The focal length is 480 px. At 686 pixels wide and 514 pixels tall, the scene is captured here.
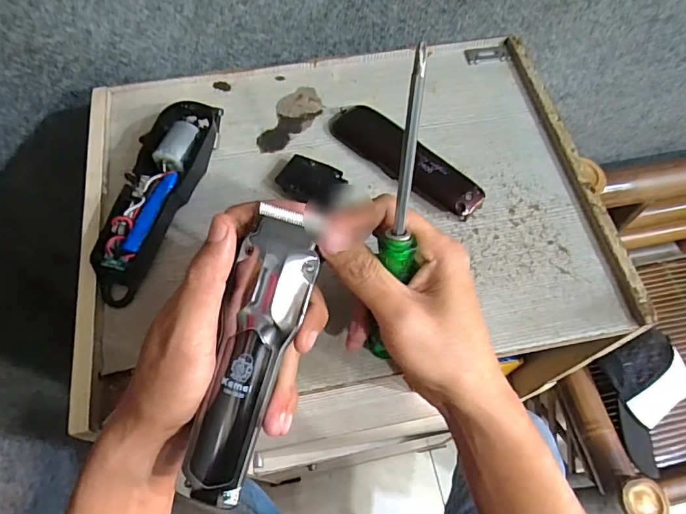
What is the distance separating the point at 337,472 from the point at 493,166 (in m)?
0.94

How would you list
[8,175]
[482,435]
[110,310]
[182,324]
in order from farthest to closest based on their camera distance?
[8,175]
[110,310]
[482,435]
[182,324]

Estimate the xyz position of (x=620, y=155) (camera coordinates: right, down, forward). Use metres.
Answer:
(0.450, -0.165, 0.770)

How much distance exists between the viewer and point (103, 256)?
0.34 meters

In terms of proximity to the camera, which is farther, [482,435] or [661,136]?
[661,136]

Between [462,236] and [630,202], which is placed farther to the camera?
[630,202]

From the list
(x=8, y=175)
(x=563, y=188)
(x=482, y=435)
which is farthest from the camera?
(x=8, y=175)

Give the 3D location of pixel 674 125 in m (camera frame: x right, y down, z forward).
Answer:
(0.511, -0.202, 0.730)

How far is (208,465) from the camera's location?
27.3 cm

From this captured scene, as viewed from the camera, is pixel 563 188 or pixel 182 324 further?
pixel 563 188

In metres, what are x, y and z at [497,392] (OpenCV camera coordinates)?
(0.089, 0.078, 0.274)

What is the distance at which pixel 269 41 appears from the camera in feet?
1.55

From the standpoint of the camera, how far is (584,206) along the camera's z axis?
0.38m

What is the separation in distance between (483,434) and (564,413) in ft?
2.10

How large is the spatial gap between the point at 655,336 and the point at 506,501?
2.097ft

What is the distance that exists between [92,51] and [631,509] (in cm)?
86.4

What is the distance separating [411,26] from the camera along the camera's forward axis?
1.606ft

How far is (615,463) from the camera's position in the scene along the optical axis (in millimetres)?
717

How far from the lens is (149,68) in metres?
0.47

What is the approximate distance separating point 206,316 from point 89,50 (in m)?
0.33

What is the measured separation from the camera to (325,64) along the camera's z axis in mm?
456

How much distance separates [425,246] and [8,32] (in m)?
0.41

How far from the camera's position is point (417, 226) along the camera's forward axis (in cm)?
28.5
